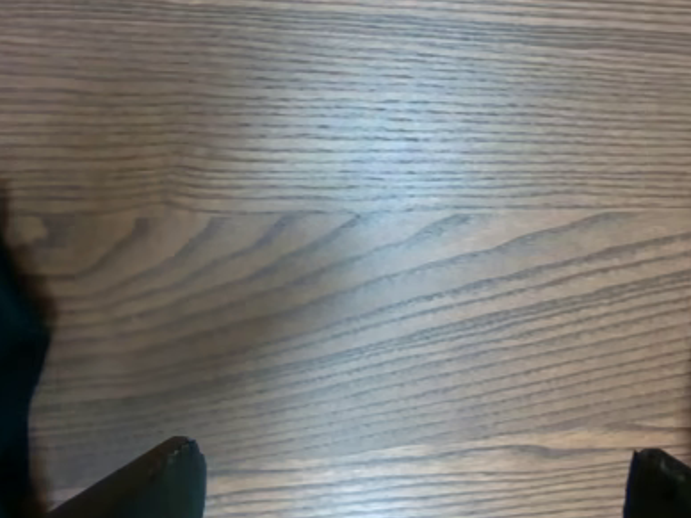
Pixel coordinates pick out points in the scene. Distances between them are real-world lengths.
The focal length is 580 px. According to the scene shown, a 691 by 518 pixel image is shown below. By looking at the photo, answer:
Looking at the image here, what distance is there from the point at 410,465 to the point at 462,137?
168mm

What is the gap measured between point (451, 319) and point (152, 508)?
222 millimetres

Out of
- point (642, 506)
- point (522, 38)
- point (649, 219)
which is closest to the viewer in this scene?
point (642, 506)

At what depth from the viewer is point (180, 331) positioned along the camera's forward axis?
27.3cm

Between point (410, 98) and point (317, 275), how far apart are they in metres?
0.094

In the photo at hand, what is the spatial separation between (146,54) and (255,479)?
0.200 m

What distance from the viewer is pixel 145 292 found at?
10.57 inches

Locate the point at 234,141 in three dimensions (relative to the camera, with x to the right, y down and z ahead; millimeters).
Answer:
(-48, -52, 265)

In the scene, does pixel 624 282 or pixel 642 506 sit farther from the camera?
pixel 624 282

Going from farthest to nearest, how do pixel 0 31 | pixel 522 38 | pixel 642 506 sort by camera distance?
pixel 522 38, pixel 0 31, pixel 642 506

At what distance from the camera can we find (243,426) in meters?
0.282

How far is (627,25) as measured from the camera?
27.9 centimetres

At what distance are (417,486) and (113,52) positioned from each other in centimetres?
24.9

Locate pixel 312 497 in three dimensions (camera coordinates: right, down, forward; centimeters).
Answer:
(-1.6, 11.9, 29.1)

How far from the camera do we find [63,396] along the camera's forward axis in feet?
0.886

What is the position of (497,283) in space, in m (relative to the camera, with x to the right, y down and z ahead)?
(0.078, 0.013, 0.289)

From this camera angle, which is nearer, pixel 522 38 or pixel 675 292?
pixel 522 38

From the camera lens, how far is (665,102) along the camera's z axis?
11.29 inches

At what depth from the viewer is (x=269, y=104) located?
10.40 inches

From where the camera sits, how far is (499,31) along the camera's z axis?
0.272 metres

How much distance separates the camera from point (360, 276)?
0.917 ft

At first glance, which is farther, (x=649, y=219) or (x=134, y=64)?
(x=649, y=219)

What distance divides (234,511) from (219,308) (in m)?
0.101
